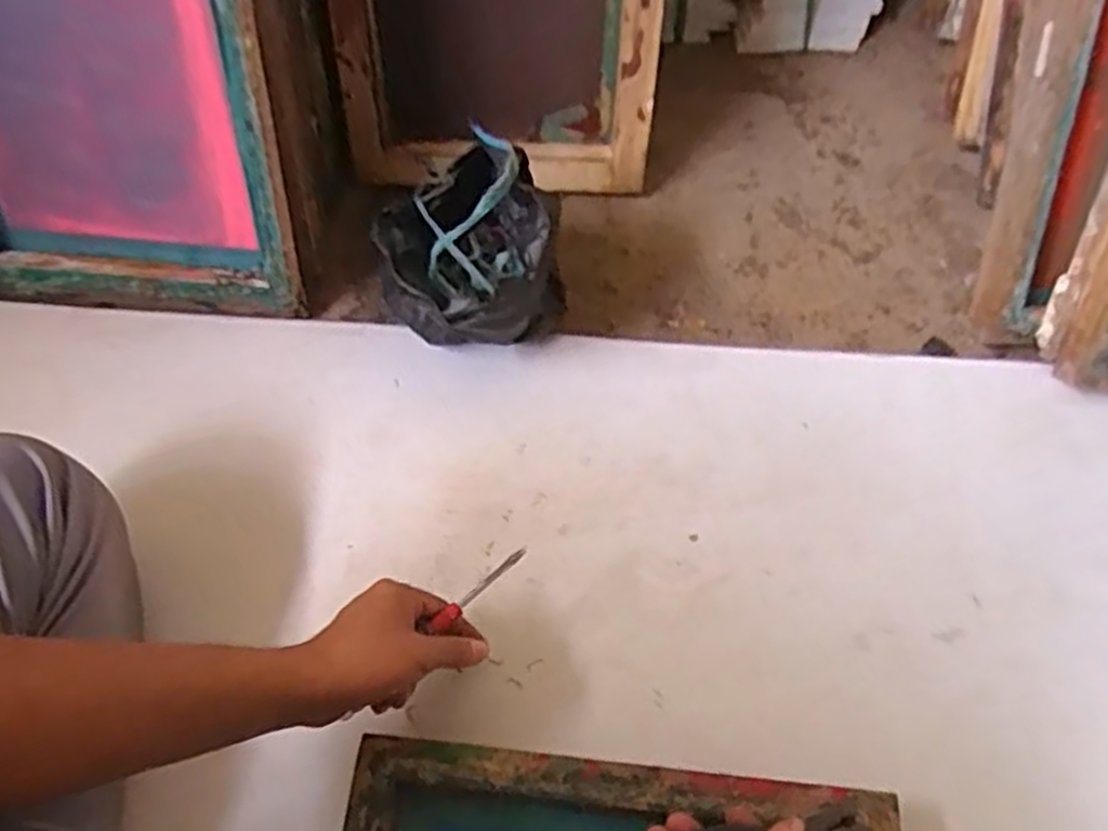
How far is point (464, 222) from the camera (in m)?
0.67
